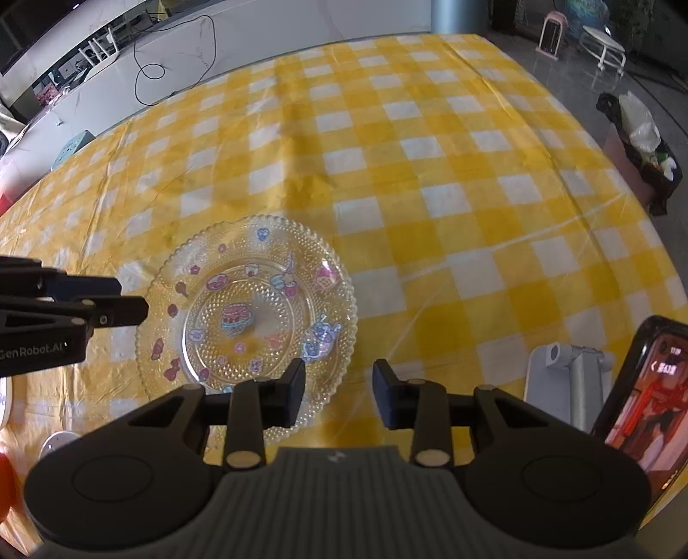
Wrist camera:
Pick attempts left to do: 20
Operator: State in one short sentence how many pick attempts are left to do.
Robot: There are 20 pick attempts left to do.
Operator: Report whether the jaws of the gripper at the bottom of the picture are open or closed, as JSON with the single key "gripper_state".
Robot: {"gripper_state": "open"}
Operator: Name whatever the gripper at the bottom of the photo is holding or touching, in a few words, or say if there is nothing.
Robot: Nothing
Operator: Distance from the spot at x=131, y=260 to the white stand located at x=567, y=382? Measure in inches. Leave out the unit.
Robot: 13.1
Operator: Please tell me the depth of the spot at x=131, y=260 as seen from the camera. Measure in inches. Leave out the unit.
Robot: 9.3
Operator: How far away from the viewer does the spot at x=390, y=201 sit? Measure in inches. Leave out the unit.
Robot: 8.8
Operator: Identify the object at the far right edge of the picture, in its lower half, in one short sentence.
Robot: It is a smartphone with its screen lit up.
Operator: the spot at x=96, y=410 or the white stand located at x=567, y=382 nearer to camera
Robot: white stand located at x=567, y=382
